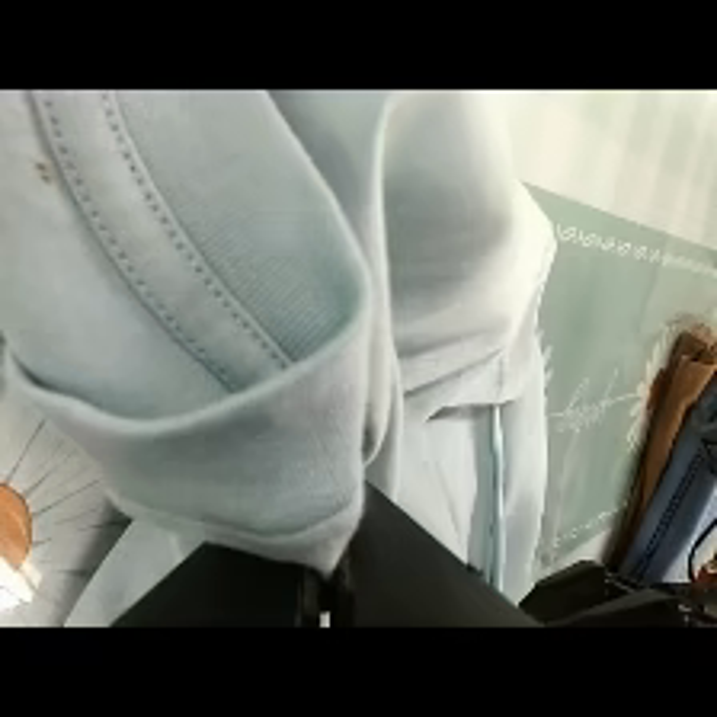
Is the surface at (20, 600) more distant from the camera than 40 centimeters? No.
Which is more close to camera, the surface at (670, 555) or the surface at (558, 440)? Measured from the camera, the closer of the surface at (670, 555) and the surface at (558, 440) is the surface at (558, 440).
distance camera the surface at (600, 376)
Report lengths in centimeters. The surface at (600, 376) appears at a camera distance of 54 centimeters.
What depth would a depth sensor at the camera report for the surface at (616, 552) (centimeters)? The distance between the lens and the surface at (616, 552) is 72 centimeters.
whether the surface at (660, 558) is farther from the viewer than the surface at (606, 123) Yes.
